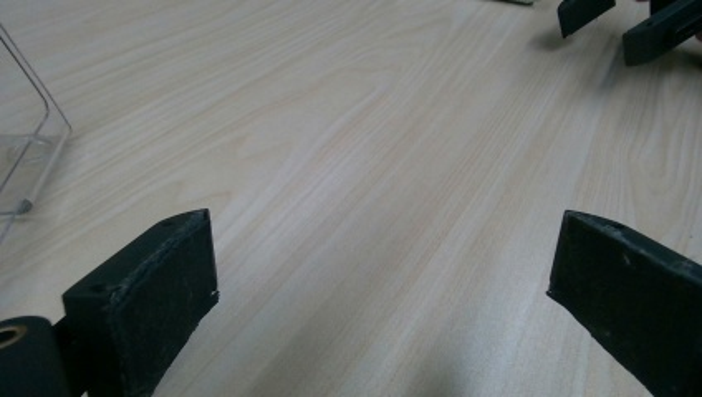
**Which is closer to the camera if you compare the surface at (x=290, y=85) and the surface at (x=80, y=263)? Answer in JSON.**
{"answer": "surface at (x=80, y=263)"}

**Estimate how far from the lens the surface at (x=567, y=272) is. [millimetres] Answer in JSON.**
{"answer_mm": 75}

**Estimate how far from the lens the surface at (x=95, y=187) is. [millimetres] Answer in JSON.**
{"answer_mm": 157}

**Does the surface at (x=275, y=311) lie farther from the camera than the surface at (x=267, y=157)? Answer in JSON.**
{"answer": false}

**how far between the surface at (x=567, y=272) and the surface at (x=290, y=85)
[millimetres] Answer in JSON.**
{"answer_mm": 185}

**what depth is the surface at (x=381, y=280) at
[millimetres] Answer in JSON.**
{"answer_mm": 142}

